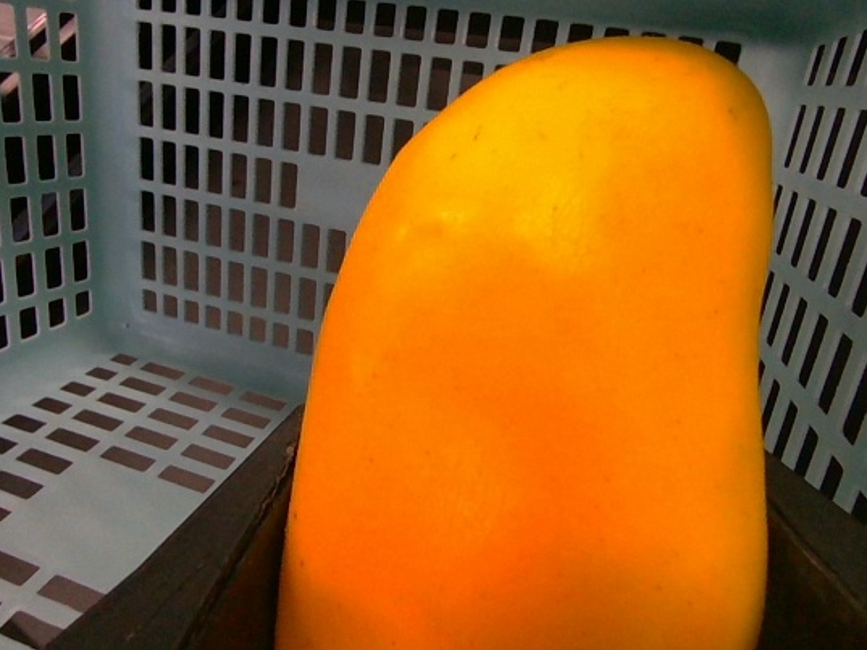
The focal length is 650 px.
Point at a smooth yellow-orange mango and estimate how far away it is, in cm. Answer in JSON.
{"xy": [528, 479], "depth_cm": 6.4}
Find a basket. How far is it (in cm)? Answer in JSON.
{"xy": [176, 75], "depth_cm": 31.2}
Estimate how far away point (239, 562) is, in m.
0.069
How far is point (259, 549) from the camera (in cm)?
7.3
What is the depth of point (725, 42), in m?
0.240
